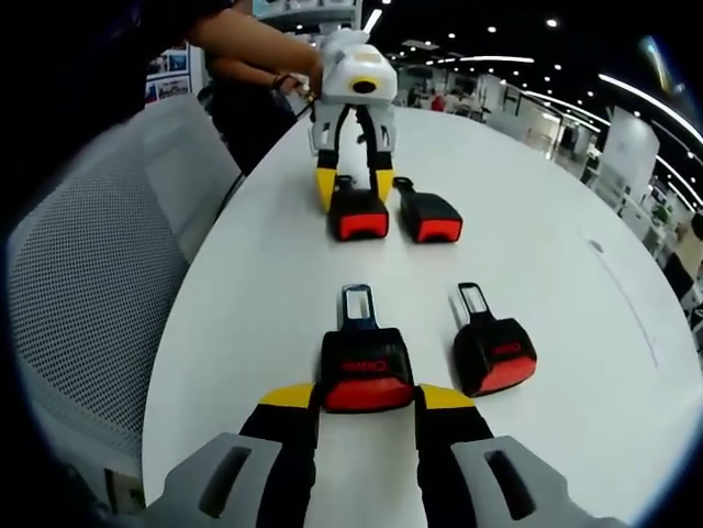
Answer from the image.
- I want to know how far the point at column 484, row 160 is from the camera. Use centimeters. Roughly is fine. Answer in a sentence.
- Looking through the camera, the point at column 484, row 160 is about 49 cm away.
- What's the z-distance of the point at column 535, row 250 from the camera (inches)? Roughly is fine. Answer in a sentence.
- The point at column 535, row 250 has a depth from the camera of 9 in.
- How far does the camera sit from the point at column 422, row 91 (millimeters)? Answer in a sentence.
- The point at column 422, row 91 has a depth from the camera of 4380 mm.
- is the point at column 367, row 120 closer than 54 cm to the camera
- yes
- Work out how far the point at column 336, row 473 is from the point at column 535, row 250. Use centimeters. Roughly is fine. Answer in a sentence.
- In the real scene, the point at column 336, row 473 and the point at column 535, row 250 are separated by 31 cm, point to point.
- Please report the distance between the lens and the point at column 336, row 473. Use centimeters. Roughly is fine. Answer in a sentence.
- The range from the camera to the point at column 336, row 473 is 9 cm.
